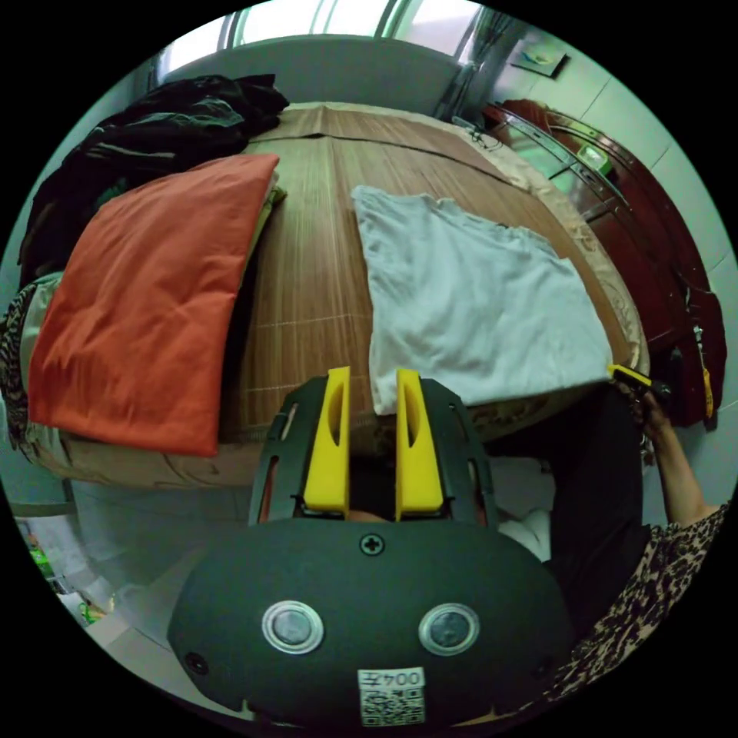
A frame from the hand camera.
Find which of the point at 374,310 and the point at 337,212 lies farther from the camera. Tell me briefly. The point at 337,212 is further away.
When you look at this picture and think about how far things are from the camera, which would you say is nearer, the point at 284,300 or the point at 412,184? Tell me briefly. Closer: the point at 284,300
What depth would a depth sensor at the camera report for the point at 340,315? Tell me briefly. Depth: 25.5 cm.
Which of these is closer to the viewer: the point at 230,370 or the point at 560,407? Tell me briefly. the point at 230,370
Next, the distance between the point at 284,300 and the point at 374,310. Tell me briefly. About 11.5 cm apart.
